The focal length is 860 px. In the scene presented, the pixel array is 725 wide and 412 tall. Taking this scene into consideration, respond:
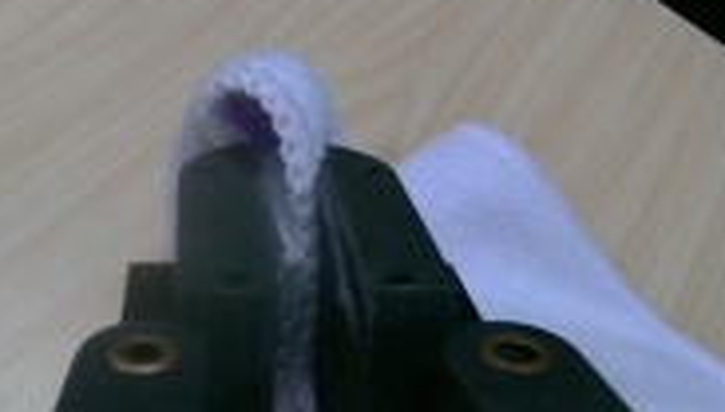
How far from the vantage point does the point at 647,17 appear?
1.588 feet

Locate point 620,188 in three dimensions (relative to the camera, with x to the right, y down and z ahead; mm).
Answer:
(106, -8, 390)

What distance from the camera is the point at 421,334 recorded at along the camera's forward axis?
8.0 cm

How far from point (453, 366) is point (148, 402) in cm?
2.5

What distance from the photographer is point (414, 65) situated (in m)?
0.381

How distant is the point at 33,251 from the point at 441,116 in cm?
18.4

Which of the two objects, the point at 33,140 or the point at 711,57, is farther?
the point at 711,57

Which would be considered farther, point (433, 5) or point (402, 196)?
point (433, 5)

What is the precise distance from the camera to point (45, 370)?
0.233 m

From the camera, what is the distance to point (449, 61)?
1.287 ft

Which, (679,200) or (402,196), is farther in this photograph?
(679,200)

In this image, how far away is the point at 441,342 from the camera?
3.17 inches

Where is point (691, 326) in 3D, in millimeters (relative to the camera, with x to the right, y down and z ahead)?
(122, 45, 359)

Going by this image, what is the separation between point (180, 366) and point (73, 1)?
0.282 metres

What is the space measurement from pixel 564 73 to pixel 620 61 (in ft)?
0.135

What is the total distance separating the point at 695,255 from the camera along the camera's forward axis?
15.15 inches

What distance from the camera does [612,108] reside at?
42.2 cm

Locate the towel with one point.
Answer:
(275, 104)
